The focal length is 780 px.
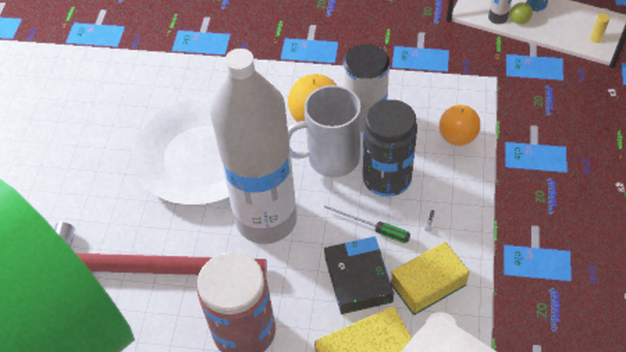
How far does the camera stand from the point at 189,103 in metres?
1.212

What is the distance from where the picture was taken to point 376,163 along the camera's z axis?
1058mm

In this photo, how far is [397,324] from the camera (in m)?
0.962

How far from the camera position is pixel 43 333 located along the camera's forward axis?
337 millimetres

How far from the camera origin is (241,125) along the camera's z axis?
0.888 meters

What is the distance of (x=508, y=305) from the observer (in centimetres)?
189.0

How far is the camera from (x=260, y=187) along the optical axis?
0.972 metres

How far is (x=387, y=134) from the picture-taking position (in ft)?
3.318
